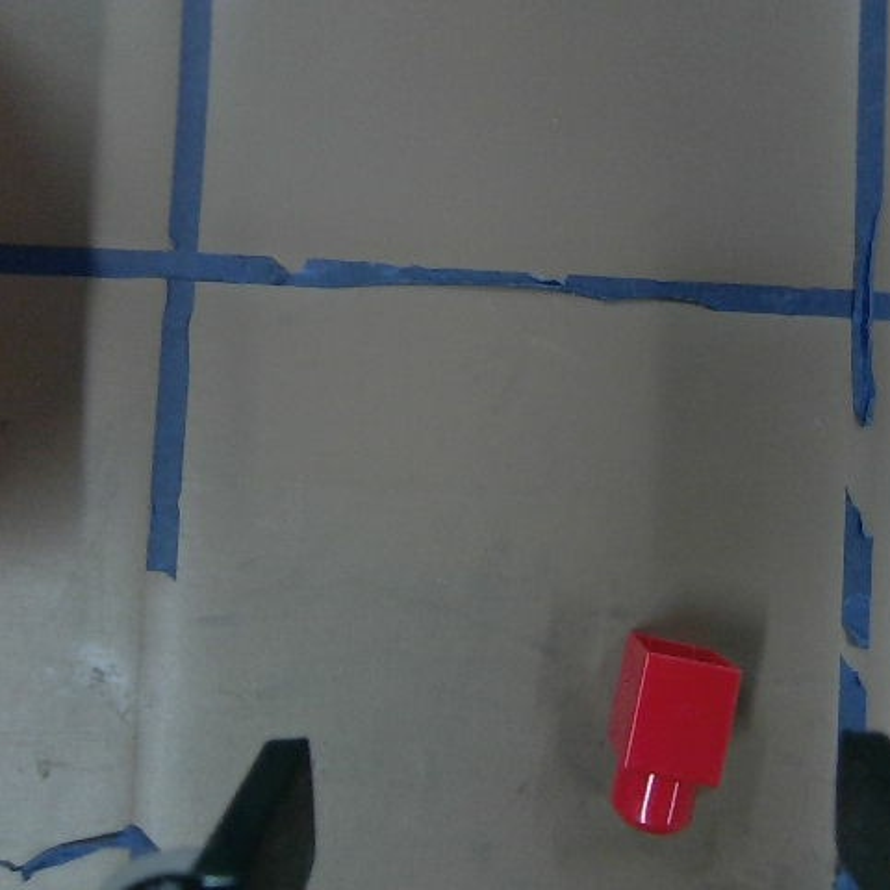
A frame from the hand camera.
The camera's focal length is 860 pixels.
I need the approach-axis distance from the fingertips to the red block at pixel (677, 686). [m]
Approx. 0.103 m.
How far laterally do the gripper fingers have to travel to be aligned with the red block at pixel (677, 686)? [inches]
1.6 in right or so.
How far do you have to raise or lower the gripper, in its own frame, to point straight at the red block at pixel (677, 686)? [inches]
It's 1.1 in down in the gripper's frame.
